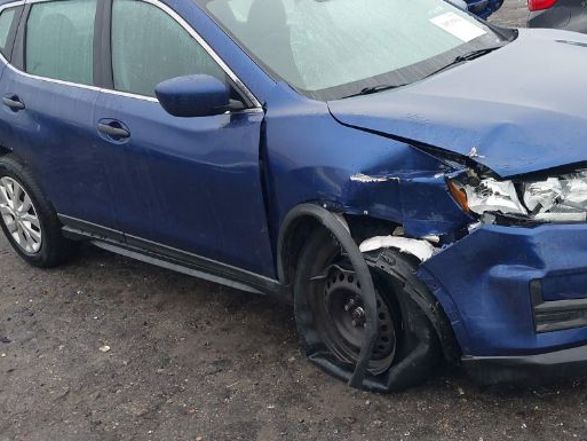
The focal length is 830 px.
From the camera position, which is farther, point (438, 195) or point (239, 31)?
point (239, 31)

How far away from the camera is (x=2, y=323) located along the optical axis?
4.82m

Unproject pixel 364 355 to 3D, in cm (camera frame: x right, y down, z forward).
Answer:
(27, 51, 315)

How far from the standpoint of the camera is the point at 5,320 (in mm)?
4867

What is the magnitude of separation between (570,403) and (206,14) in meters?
2.27

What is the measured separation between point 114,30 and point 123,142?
0.60 meters

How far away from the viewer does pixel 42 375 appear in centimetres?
415

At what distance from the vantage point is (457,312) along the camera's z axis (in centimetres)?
295

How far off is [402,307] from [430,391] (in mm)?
471

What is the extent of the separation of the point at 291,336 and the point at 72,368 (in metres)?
1.07

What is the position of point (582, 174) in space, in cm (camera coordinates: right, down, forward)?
(100, -16, 279)

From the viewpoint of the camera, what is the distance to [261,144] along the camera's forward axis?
3470mm

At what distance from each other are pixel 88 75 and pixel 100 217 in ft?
2.47

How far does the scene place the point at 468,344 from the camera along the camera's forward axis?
2967 millimetres

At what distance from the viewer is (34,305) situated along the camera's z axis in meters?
4.99

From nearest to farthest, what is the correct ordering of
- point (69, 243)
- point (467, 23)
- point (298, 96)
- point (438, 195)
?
1. point (438, 195)
2. point (298, 96)
3. point (467, 23)
4. point (69, 243)

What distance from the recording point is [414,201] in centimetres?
297

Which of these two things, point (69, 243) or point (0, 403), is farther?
point (69, 243)

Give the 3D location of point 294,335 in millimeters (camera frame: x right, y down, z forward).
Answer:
(8, 553, 4075)

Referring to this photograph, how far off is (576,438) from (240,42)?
83.5 inches

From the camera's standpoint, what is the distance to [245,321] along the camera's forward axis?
432 centimetres

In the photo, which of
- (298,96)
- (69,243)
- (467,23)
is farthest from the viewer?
(69,243)
